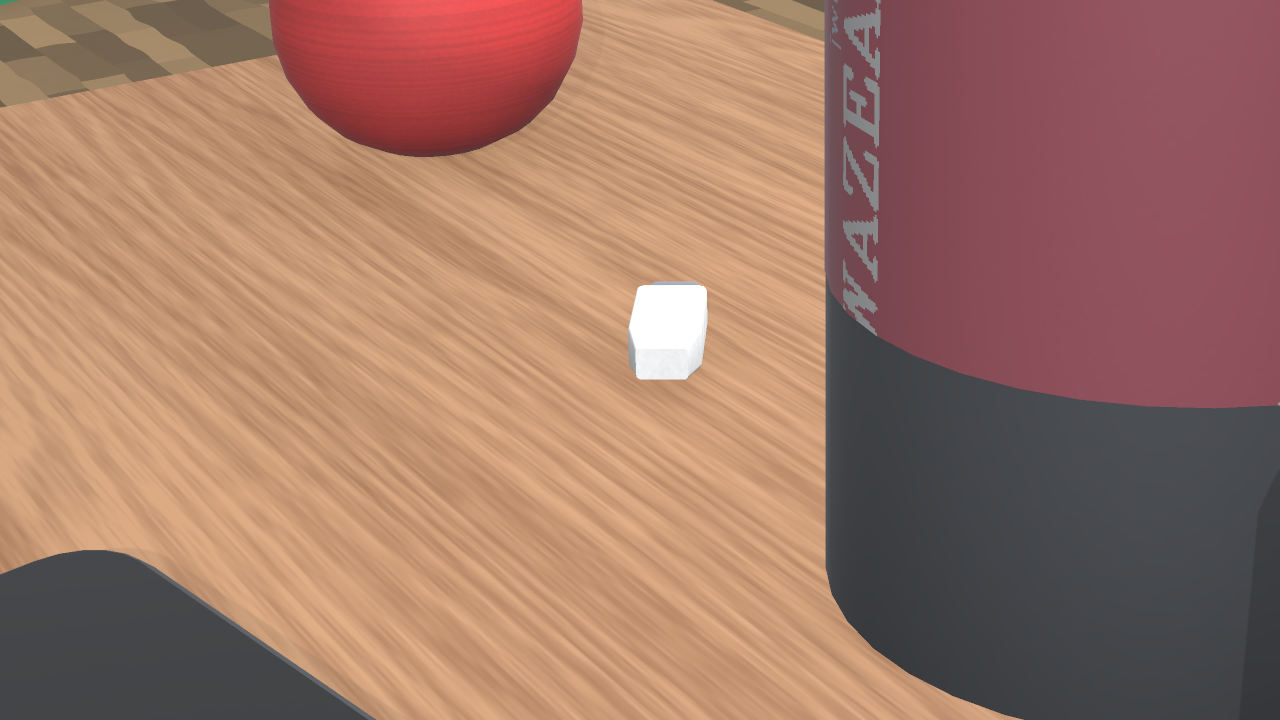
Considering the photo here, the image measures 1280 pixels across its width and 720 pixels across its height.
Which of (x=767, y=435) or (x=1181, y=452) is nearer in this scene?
(x=1181, y=452)

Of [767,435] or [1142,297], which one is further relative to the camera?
[767,435]

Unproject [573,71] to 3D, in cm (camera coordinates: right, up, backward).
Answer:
(-1.4, 6.3, -47.0)

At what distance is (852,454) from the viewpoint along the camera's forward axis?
0.818 feet

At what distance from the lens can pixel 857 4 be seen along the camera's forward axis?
22.7 cm

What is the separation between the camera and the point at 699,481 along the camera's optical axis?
0.294m

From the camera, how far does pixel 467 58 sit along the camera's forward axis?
1.287 feet

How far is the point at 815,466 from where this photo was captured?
0.974 feet

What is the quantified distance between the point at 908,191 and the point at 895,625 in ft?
0.174

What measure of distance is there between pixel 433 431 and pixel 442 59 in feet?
0.338

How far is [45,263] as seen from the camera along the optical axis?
1.236 ft

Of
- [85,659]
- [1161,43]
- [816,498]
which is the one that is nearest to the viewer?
[1161,43]

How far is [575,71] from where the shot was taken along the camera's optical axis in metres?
0.470

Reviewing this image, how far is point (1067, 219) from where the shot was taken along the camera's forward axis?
8.43 inches

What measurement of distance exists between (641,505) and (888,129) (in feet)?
0.262

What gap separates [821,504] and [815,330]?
57mm

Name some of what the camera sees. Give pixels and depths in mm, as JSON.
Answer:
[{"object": "plug", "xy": [667, 330], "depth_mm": 323}]

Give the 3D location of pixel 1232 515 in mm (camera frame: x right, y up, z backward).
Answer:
(61, -16, -223)
